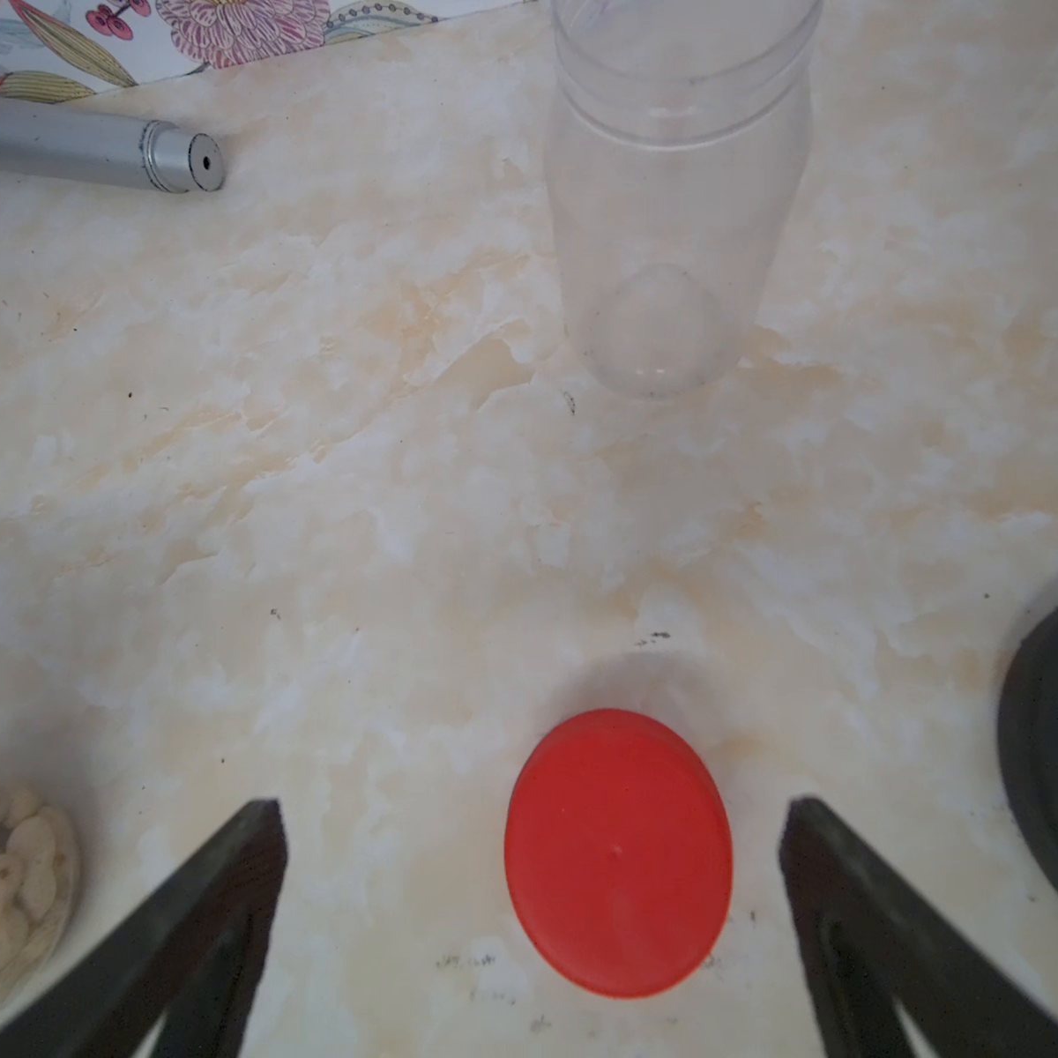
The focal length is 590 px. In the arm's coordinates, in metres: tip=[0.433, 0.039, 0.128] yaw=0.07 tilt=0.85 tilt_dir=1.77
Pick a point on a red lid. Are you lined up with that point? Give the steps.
Red lid: at (618, 843)
Where the gripper would land, going straight down: (577, 806)
Error right in the image ≈ 0.011 m
Error up in the image ≈ -0.009 m
Image right, in the arm's axes = (cos(yaw), sin(yaw)) = (cos(0.07), sin(0.07)) = (0.998, 0.070)
Image up, in the arm's axes = (-sin(yaw), cos(yaw)) = (-0.070, 0.998)
Move = error right · image right + error up · image up = 0.011 · (0.998, 0.070) + (-0.009) · (-0.070, 0.998) = (0.012, -0.008) m
Target = tip + move = (0.433, 0.039) + (0.012, -0.008) = (0.445, 0.031) m
Distance to move = √(0.012² + (-0.008)²) = 0.014 m
Lined up (within 0.02 m)? 0.014 < 0.02, so yes
